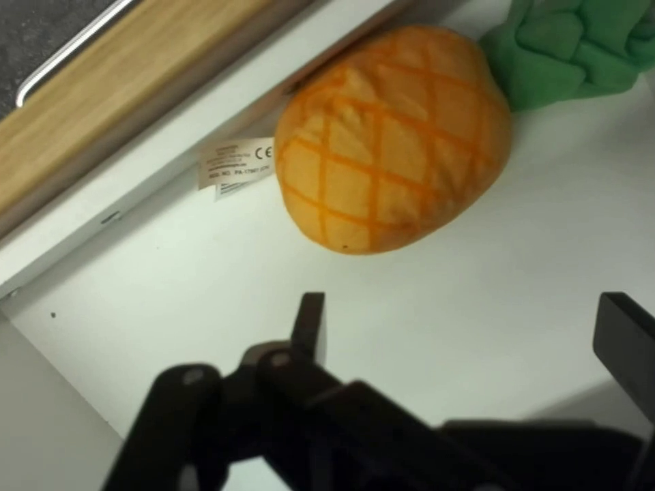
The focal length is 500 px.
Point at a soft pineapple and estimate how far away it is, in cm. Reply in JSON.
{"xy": [394, 143], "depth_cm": 17.5}
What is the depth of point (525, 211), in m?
0.261
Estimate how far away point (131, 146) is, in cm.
15.9
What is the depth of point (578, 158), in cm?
24.9
